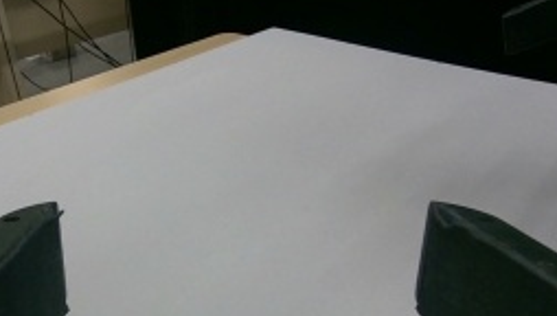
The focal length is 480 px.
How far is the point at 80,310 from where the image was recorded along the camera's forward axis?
24.3 centimetres

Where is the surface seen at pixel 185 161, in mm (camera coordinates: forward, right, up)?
(385, -77, -3)

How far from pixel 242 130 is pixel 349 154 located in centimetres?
9.8

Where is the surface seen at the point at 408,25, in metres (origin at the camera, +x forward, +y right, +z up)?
(1.056, 0.262, 0.271)

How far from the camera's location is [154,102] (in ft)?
1.589

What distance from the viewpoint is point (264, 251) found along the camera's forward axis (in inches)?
11.63

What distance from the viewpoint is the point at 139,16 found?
1.426 m

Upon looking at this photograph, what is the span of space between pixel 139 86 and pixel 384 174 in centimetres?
29.1

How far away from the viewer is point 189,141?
1.361 ft

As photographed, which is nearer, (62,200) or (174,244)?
(174,244)

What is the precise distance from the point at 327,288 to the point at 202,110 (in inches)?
9.96

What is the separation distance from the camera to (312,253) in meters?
0.297

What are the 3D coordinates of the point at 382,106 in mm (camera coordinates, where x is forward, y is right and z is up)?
(489, 99, 49)

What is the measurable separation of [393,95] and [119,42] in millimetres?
1504

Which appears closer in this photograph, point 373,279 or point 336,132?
point 373,279

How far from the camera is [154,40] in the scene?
149.5cm

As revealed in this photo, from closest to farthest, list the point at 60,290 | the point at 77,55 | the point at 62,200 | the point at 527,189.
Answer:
the point at 60,290 → the point at 62,200 → the point at 527,189 → the point at 77,55

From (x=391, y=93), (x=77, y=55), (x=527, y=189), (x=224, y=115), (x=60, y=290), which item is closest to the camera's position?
(x=60, y=290)

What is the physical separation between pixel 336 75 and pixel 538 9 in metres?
0.276

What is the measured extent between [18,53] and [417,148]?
1508 mm

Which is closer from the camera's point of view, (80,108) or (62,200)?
(62,200)

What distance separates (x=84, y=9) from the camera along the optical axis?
162.6 centimetres

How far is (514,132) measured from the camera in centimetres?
44.8
